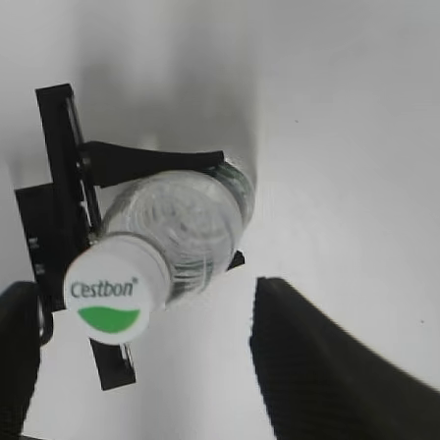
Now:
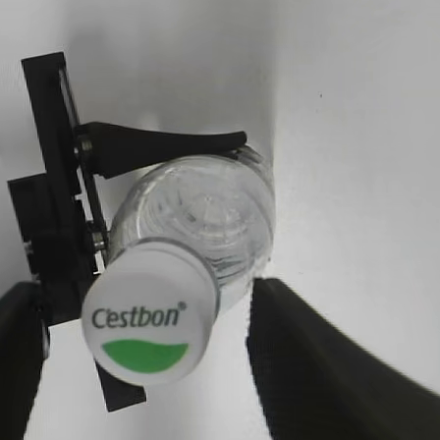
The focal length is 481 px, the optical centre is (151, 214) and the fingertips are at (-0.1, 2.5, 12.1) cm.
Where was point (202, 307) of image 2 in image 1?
[152, 283]
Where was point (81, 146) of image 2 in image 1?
[81, 161]
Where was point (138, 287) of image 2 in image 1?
[104, 266]
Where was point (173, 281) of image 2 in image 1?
[128, 262]
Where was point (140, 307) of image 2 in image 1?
[105, 281]
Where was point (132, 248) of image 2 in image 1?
[104, 239]
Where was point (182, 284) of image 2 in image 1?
[135, 264]
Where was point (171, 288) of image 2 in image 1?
[127, 267]
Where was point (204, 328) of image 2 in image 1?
[154, 299]
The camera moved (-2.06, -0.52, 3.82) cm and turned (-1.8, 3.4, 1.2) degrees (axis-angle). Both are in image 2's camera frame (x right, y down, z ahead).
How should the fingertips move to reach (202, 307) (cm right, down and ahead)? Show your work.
Same point in image 1: (152, 283)
Lens distortion: small
Without the rotation = (152, 283) rotated by (1.8, -3.4, -1.2) degrees = (125, 268)
Parallax in x = 125 − 202 = -77 px
Pixels from centre = 125 − 151 = -26 px
Depth = (focal length × move right − pixels from centre × move ahead) ÷ parallax = (481 × (-2.06) − (-26) × 3.82) ÷ (-77) = (-990.86 − (-99.32)) ÷ (-77) = -891.54 ÷ (-77) = 11.6 cm
Right of the camera = (x − centre x) × depth ÷ focal length = (202 − 151) × 11.6 ÷ 481 = 1.2 cm
Down from the camera = (y − centre y) × depth ÷ focal length = (307 − 214) × 11.6 ÷ 481 = 2.2 cm
From the fingertips = (right, down, depth) − fingertips = (1.2, 2.2, 11.6) − (-0.1, 2.5, 12.1) = (1.3, -0.3, -0.5) cm
Between the fingers? yes
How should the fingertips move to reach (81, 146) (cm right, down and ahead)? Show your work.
Same point in image 1: (81, 161)
Lens distortion: small
Without the rotation = (81, 161) rotated by (1.8, -3.4, -1.2) degrees = (50, 147)
Parallax in x = 50 − 81 = -31 px
Pixels from centre = 50 − 151 = -101 px
Depth = (focal length × move right − pixels from centre × move ahead) ÷ parallax = (481 × (-2.06) − (-101) × 3.82) ÷ (-31) = (-990.86 − (-385.82)) ÷ (-31) = -605.04 ÷ (-31) = 19.5 cm
Right of the camera = (x − centre x) × depth ÷ focal length = (81 − 151) × 19.5 ÷ 481 = -2.8 cm
Down from the camera = (y − centre y) × depth ÷ focal length = (146 − 214) × 19.5 ÷ 481 = -2.8 cm
From the fingertips = (right, down, depth) − fingertips = (-2.8, -2.8, 19.5) − (-0.1, 2.5, 12.1) = (-2.7, -5.3, 7.4) cm
Between the fingers? no
